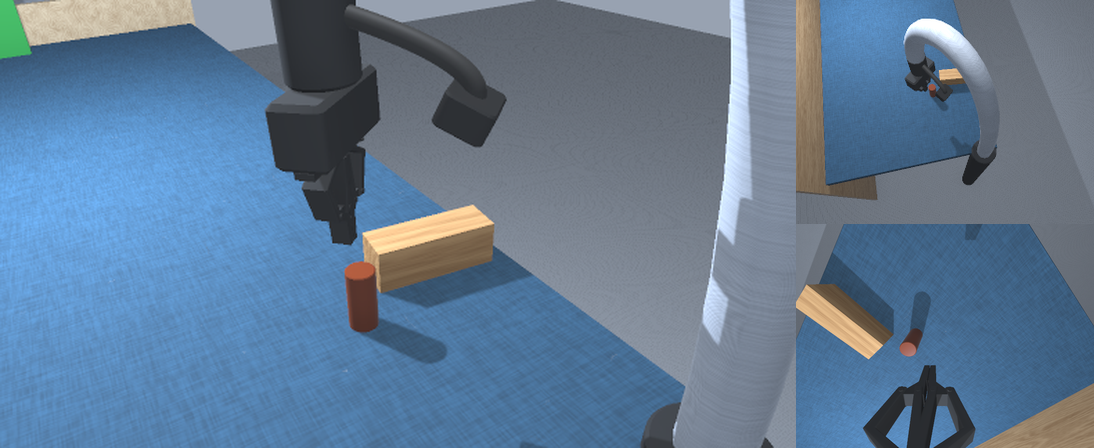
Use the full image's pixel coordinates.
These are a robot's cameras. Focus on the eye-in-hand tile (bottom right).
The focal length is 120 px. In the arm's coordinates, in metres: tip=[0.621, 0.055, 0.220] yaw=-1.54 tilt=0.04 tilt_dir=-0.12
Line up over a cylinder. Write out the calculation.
Cylinder: at (911, 342)
Where the gripper would land: (936, 330)
Error right in the image ≈ -0.038 m
Error up in the image ≈ 0.003 m
Image right, in the arm's axes = (cos(yaw), sin(yaw)) = (cos(-1.54), sin(-1.54)) = (0.031, -1.000)
Image up, in the arm's axes = (-sin(yaw), cos(yaw)) = (1.000, 0.031)
Move = error right * image right + error up * image up = -0.038 * (0.031, -1.000) + 0.003 * (1.000, 0.031) = (0.002, 0.038) m
Target = tip + move = (0.621, 0.055) + (0.002, 0.038) = (0.623, 0.093) m
Length of the move = sqrt(0.002^2 + 0.038^2) = 0.038 m
Already lined up (within 0.02 m)? 0.038 >= 0.02, so no
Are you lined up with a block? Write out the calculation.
Block: at (843, 318)
Where the gripper would land: (936, 330)
Error right in the image ≈ -0.147 m
Error up in the image ≈ 0.040 m
Image right, in the arm's axes = (cos(yaw), sin(yaw)) = (cos(-1.54), sin(-1.54)) = (0.031, -1.000)
Image up, in the arm's axes = (-sin(yaw), cos(yaw)) = (1.000, 0.031)
Move = error right * image right + error up * image up = -0.147 * (0.031, -1.000) + 0.040 * (1.000, 0.031) = (0.035, 0.148) m
Target = tip + move = (0.621, 0.055) + (0.035, 0.148) = (0.656, 0.203) m
Length of the move = sqrt(0.035^2 + 0.148^2) = 0.152 m
Lined up (within 0.02 m)? 0.152 >= 0.02, so no
